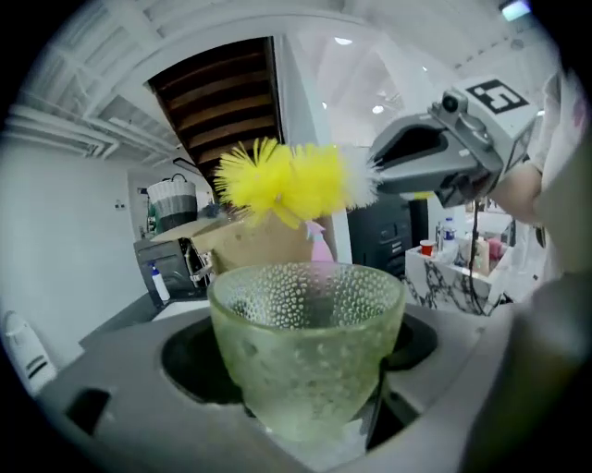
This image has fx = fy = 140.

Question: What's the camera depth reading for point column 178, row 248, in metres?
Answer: ~0.727 m

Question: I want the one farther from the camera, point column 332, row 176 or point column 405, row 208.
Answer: Point column 405, row 208

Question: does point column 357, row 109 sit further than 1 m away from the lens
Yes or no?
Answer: Yes

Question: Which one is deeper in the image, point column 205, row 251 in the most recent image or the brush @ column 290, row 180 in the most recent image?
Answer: Point column 205, row 251 in the most recent image

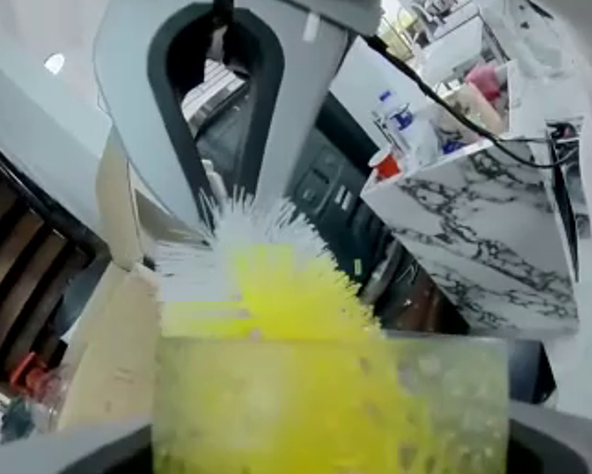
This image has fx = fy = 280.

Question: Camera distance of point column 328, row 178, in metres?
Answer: ~1.210 m

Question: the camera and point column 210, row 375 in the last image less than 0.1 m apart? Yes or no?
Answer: Yes

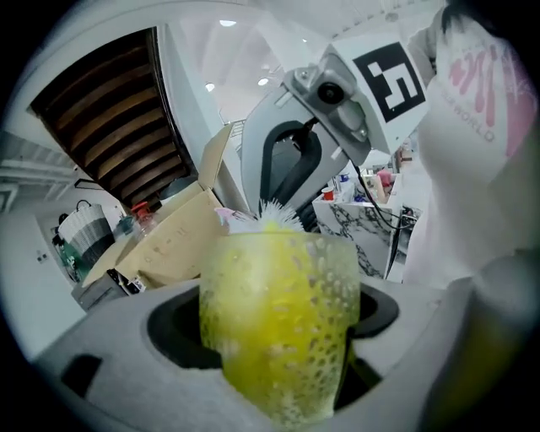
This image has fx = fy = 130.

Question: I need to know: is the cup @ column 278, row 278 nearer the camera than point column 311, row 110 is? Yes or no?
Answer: Yes

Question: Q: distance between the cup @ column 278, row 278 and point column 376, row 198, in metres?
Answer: ~0.882 m

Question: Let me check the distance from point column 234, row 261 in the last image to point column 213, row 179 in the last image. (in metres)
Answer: ~0.464 m

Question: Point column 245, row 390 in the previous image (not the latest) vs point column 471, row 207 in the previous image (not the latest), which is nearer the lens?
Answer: Point column 245, row 390 in the previous image (not the latest)

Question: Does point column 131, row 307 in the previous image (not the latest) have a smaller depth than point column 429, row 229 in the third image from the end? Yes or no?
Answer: Yes

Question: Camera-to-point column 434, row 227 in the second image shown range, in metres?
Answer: ~0.715 m

